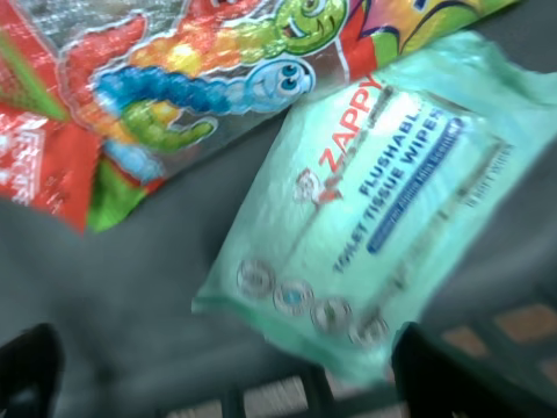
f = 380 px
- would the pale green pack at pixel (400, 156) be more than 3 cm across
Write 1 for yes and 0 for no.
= 1
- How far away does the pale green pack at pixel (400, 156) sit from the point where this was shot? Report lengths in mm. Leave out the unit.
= 116
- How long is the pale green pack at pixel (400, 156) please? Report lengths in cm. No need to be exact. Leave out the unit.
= 12
